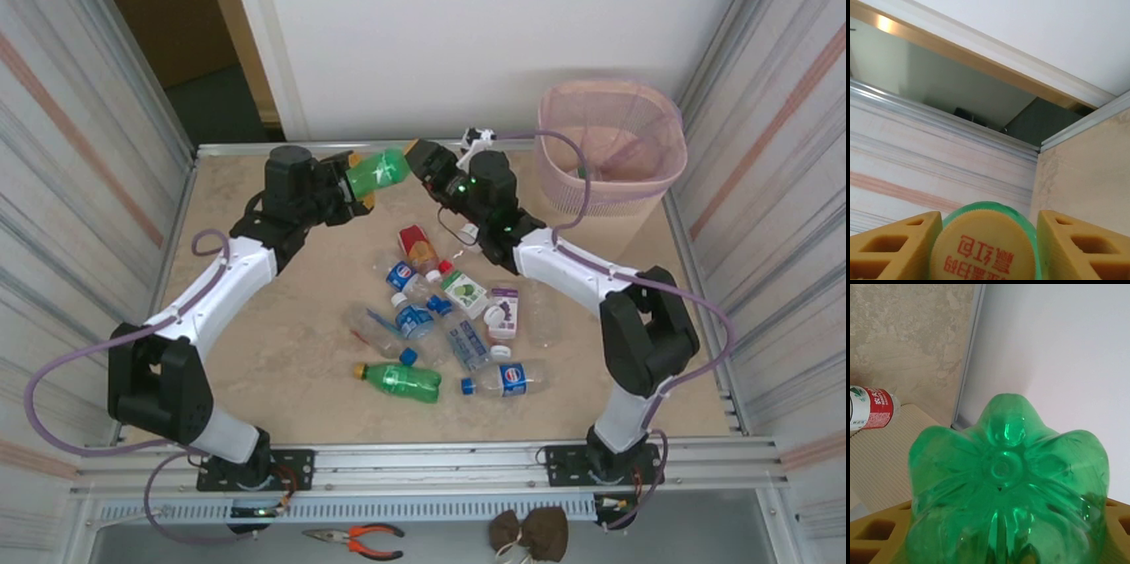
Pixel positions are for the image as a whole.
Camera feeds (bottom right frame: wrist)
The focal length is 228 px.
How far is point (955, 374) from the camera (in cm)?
57.9
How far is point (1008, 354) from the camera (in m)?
0.591
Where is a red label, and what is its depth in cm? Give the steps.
Location: (879, 408)
Edges: (877, 427), (878, 389)
Size in the image = √((878 − 877)² + (427 − 389)²) = 38 px
Real size ≈ 5.6 cm
Depth = focal length × real size / size in the image = 228 × 5.6 / 38 = 33.6 cm
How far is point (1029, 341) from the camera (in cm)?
53.0
